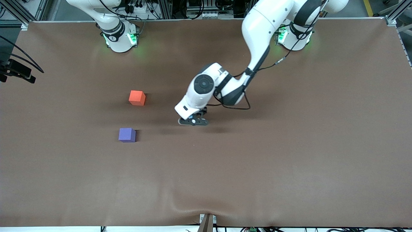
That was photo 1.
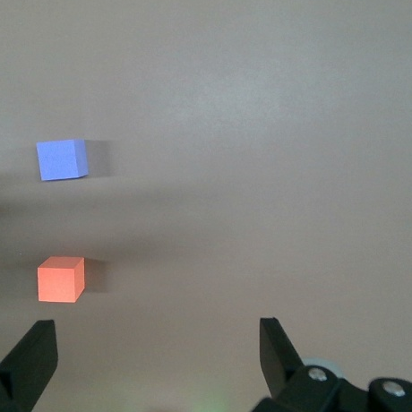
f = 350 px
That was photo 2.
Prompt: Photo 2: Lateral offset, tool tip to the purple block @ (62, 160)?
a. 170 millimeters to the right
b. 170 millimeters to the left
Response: b

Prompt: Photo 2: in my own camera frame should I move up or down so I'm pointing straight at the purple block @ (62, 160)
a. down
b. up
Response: b

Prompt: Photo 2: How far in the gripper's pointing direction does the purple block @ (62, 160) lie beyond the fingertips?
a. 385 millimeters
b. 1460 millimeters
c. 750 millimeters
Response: a

